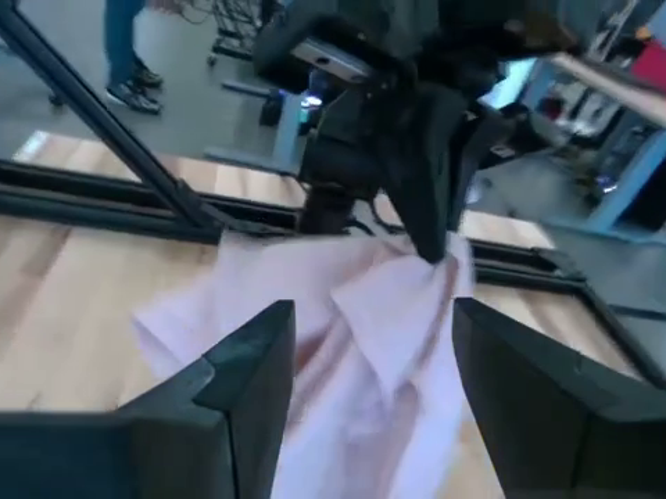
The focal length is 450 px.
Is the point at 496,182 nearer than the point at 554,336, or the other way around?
the point at 554,336

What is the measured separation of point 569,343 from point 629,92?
2308 mm

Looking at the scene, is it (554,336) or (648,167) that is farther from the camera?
(648,167)

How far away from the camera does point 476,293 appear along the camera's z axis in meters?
0.553

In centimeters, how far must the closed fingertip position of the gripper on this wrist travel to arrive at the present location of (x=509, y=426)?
3.8

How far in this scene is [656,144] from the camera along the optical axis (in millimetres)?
2340

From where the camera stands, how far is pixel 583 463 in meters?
0.061

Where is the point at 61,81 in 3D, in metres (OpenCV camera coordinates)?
(-0.255, -0.158, 0.418)

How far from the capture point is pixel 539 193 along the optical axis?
287.9 centimetres

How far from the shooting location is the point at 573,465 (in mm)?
63

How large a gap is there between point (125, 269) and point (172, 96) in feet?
7.784

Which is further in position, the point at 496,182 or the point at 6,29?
the point at 496,182

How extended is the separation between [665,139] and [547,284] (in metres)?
2.329

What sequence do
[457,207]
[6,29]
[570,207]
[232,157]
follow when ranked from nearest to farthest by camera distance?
[457,207] < [6,29] < [232,157] < [570,207]

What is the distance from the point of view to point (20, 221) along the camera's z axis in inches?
17.11

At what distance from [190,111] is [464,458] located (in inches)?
94.66

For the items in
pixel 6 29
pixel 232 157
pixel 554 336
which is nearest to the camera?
pixel 6 29

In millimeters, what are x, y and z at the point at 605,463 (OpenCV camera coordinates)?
(35, 27, 57)

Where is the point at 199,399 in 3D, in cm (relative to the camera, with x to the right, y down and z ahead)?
(-1.8, 2.0, 6.0)

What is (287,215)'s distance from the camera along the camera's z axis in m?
0.541

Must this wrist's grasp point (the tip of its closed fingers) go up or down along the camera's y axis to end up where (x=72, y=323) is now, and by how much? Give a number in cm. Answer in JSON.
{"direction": "down", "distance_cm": 4.1}

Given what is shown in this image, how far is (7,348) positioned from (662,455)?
394mm

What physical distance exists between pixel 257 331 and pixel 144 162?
402mm

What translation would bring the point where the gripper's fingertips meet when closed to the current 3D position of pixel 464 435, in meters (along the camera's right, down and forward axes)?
(0.100, 0.138, 0.269)

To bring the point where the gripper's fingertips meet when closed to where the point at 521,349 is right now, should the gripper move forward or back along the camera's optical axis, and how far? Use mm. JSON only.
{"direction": "back", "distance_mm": 31}

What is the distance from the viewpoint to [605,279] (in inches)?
87.10

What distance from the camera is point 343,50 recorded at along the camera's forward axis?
18.3 cm
